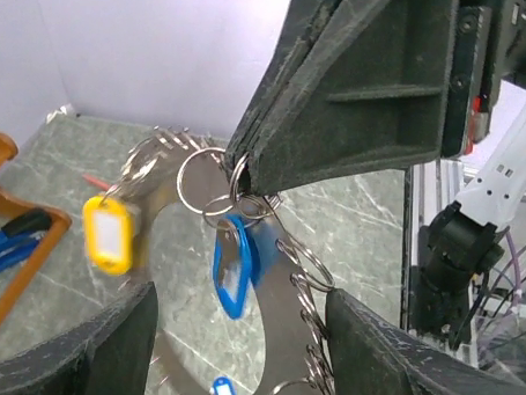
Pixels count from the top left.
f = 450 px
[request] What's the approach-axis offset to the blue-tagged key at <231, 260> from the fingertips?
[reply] 0.008 m
